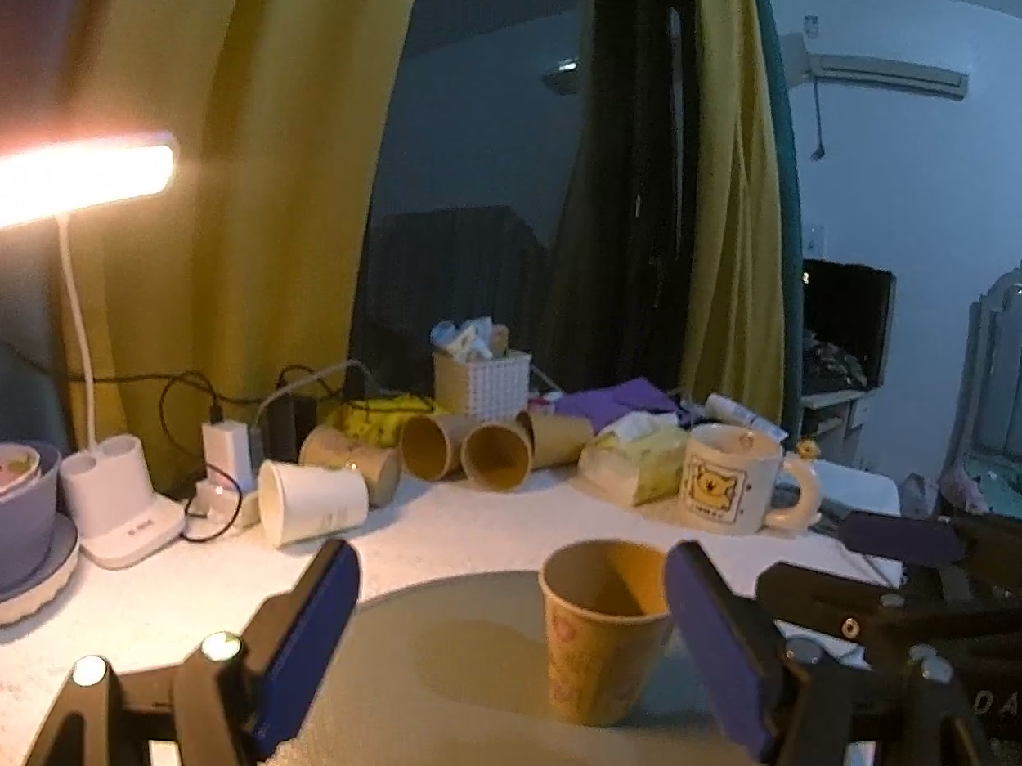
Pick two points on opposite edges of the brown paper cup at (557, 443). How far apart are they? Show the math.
True span ≈ 5.8 cm
Opposite edges: (553, 414), (560, 464)
Apparent span = sqrt((560 - 553)^2 + (464 - 414)^2) = 50 px
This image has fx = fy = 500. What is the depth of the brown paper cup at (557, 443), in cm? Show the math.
Distance = focal length * true span / apparent span = 500 * 5.8 / 50 = 58.0 cm
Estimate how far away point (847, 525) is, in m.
0.182
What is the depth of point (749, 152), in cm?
107.6
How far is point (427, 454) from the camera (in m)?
0.550
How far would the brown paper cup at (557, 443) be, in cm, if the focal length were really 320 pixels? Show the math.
Distance = focal length * true span / apparent span = 320 * 5.8 / 50 = 37.1 cm
